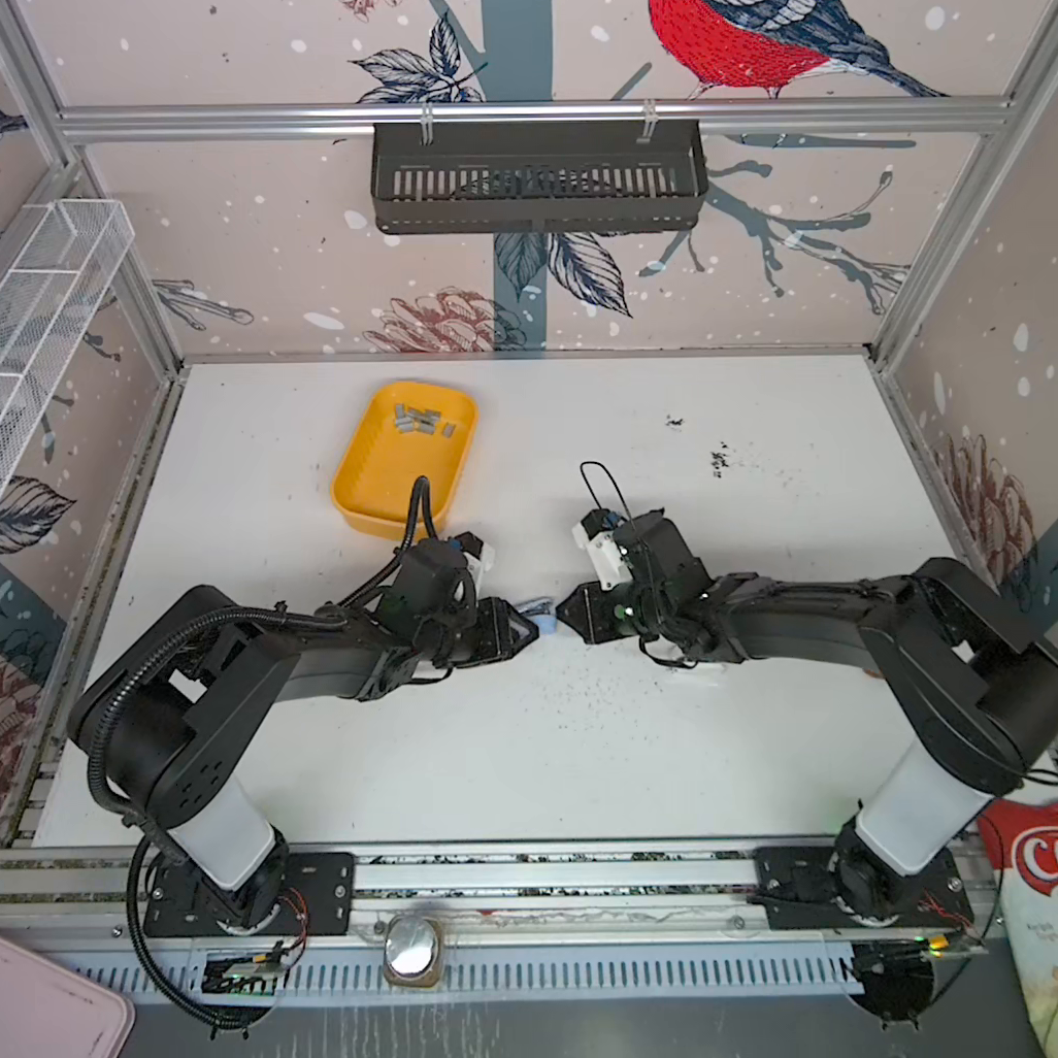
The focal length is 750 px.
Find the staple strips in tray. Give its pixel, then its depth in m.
(406, 419), 1.147 m
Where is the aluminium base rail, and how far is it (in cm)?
(735, 919), 73.2 cm
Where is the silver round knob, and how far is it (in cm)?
(409, 936), 63.3 cm
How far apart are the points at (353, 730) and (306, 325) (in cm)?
65.4
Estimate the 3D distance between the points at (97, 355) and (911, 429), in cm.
124.9
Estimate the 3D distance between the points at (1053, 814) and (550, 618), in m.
0.55
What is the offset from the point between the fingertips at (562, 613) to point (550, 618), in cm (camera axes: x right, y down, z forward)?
-1.6, 0.4, -0.8
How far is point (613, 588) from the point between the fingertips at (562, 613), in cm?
10.6
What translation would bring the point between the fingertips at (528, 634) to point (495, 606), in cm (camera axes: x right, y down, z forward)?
-4.0, -5.5, -8.6
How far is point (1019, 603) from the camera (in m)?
0.97
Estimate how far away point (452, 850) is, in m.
0.78
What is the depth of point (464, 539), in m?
0.88
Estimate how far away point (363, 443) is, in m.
1.08
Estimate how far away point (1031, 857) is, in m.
0.73
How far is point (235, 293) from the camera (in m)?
1.19
